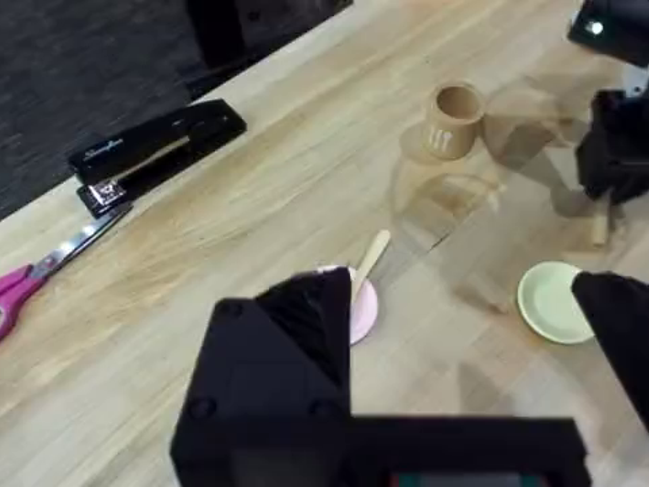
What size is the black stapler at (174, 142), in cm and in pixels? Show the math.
True span ~ 17.1 cm
Opposite edges: (81, 186), (237, 114)
Span in pixels = sqrt((237 - 81)**2 + (186 - 114)**2) = 172 px
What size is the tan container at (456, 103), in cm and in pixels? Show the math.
True span ~ 7.9 cm
Opposite edges: (443, 159), (462, 82)
Span in pixels = sqrt((462 - 443)**2 + (159 - 82)**2) = 79 px
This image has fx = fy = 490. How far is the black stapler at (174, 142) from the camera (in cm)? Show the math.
Depth = focal length * true span / span in pixels = 490 * 17.1 / 172 = 48.7 cm
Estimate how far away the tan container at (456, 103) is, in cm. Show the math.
Depth = focal length * true span / span in pixels = 490 * 7.9 / 79 = 49.0 cm
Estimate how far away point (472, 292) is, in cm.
46.8
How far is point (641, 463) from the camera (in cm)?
40.2
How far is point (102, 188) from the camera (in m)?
0.496
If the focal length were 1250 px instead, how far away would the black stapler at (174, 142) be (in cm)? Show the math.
Depth = focal length * true span / span in pixels = 1250 * 17.1 / 172 = 124.3 cm
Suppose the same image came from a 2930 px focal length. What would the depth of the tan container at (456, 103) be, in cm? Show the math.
Depth = focal length * true span / span in pixels = 2930 * 7.9 / 79 = 293.0 cm
